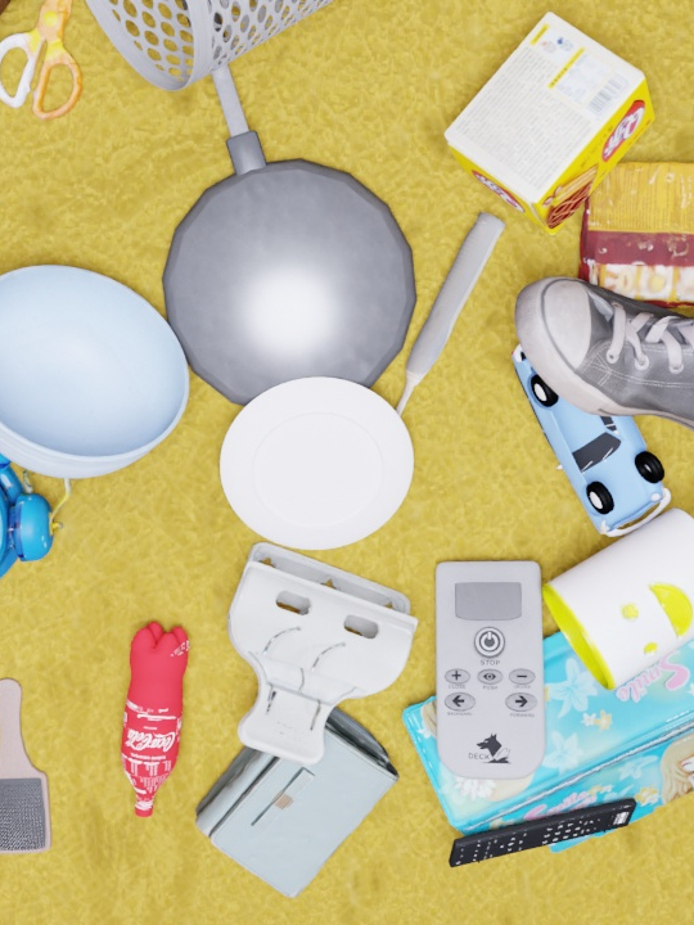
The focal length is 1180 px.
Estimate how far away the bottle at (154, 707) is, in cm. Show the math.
Edge pixels: (160, 622), (140, 816)
True size across the view: about 14.0 cm
Size in the image = sqrt((160 - 140)^2 + (816 - 622)^2) = 195 px
Depth = focal length * true size / size in the image = 1180 * 14.0 / 195 = 84.7 cm
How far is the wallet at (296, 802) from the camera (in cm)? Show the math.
Edge pixels: (355, 720), (236, 863)
True size across the view: about 13.6 cm
Size in the image = sqrt((355 - 236)^2 + (863 - 720)^2) = 186 px
Depth = focal length * true size / size in the image = 1180 * 13.6 / 186 = 86.3 cm
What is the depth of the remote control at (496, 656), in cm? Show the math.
Edge pixels: (491, 561), (489, 779)
True size across the view: about 15.2 cm
Size in the image = sqrt((491 - 489)^2 + (779 - 561)^2) = 218 px
Depth = focal length * true size / size in the image = 1180 * 15.2 / 218 = 82.3 cm
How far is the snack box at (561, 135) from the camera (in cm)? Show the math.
Edge pixels: (610, 51), (491, 191)
True size across the view: about 12.0 cm
Size in the image = sqrt((610 - 491)^2 + (191 - 51)^2) = 184 px
Depth = focal length * true size / size in the image = 1180 * 12.0 / 184 = 77.0 cm
